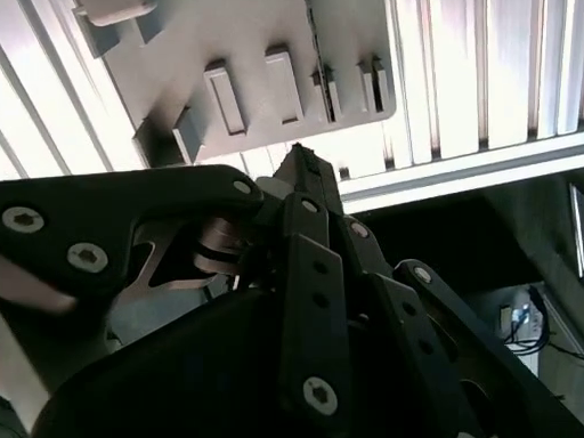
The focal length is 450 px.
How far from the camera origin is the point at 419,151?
1.272 feet

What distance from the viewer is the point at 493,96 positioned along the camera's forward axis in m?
0.360

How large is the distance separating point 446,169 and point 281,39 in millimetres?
182

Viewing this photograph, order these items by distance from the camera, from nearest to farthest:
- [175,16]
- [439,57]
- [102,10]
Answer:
1. [102,10]
2. [175,16]
3. [439,57]

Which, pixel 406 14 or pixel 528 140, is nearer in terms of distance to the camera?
pixel 406 14

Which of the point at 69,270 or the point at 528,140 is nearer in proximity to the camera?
the point at 69,270

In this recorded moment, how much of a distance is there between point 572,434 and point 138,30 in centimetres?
29.8

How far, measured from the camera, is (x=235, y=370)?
0.074m

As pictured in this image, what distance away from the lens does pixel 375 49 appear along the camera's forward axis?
333 millimetres

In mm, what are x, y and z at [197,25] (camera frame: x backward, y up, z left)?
(-321, 140, 68)

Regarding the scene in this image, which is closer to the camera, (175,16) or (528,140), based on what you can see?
(175,16)

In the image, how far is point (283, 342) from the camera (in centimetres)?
7.3

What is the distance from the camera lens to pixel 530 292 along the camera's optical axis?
1.120 meters

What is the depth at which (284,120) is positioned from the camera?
0.354 m

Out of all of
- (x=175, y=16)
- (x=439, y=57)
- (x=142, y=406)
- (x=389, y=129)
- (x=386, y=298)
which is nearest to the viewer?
(x=142, y=406)

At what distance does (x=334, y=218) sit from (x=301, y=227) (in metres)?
0.023

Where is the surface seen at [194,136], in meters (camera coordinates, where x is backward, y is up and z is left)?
(-0.358, 0.066, 0.078)

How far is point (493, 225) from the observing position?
1.276 m

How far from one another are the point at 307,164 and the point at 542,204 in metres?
1.428

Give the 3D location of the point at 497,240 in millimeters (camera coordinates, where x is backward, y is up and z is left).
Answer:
(-1220, -56, -547)

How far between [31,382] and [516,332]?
1.318 m

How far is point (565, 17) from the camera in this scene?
0.326 meters

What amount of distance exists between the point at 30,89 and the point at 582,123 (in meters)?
0.454
